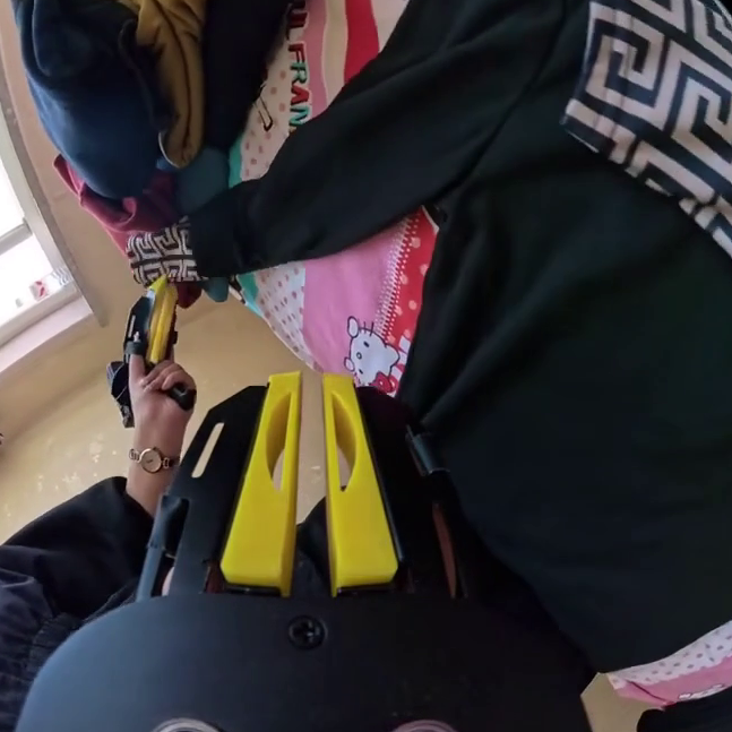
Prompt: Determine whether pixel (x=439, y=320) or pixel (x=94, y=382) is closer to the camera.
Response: Pixel (x=439, y=320), by the look of it.

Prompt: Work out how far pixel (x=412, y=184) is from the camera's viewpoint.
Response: Pixel (x=412, y=184) sits about 6.2 in away.

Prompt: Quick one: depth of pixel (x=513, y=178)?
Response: The depth is 4.9 in.

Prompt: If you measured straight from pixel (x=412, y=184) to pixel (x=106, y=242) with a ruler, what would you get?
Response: The distance is about 42.4 in.

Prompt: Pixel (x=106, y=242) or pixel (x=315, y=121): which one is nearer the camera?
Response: Should be pixel (x=315, y=121).

